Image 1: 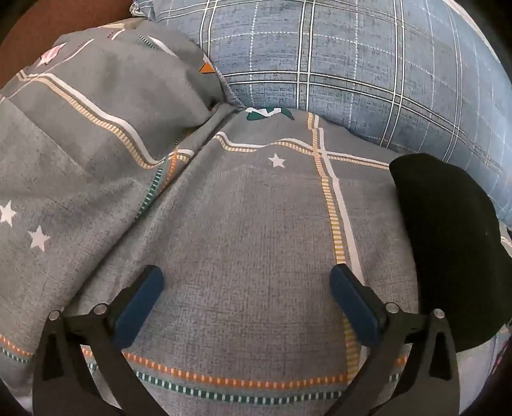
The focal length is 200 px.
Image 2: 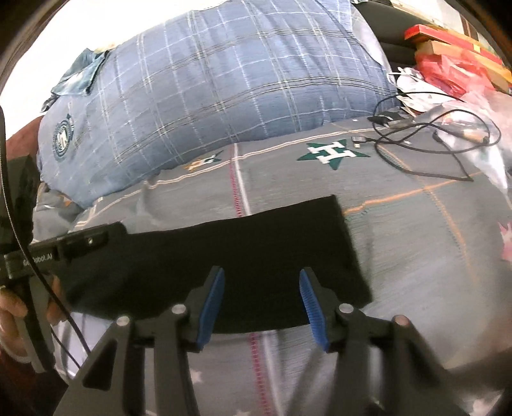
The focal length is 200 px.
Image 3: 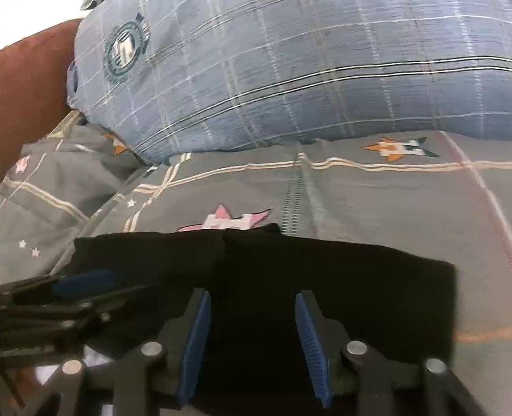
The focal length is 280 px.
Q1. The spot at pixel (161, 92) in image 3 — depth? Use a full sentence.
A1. In camera coordinates, the spot at pixel (161, 92) in image 3 has a depth of 48.2 cm.

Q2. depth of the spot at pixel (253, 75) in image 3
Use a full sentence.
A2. The image puts the spot at pixel (253, 75) in image 3 at a depth of 41.3 cm.

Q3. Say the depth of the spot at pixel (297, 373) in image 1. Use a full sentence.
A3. In camera coordinates, the spot at pixel (297, 373) in image 1 has a depth of 6.9 cm.

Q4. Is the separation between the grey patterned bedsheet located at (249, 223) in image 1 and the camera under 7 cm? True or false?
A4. false

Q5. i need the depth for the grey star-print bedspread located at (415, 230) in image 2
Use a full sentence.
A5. From where the picture was taken, the grey star-print bedspread located at (415, 230) in image 2 is about 15.5 cm away.

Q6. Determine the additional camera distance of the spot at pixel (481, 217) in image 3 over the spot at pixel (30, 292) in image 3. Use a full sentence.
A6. The distance from the camera to the spot at pixel (481, 217) in image 3 minus the distance to the spot at pixel (30, 292) in image 3 comes out to 3.5 cm.

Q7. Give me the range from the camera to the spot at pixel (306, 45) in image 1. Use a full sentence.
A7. The z-distance from the camera to the spot at pixel (306, 45) in image 1 is 21.6 cm.

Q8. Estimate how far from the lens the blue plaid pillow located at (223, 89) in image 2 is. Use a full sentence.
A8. From where the picture was taken, the blue plaid pillow located at (223, 89) in image 2 is about 37.8 cm away.

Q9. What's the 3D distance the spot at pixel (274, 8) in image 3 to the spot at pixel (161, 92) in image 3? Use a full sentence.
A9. The spot at pixel (161, 92) in image 3 lies at a distance from the spot at pixel (274, 8) in image 3 of about 26.5 cm.

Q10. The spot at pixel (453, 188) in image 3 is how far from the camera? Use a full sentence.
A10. The range from the camera to the spot at pixel (453, 188) in image 3 is 22.5 cm.

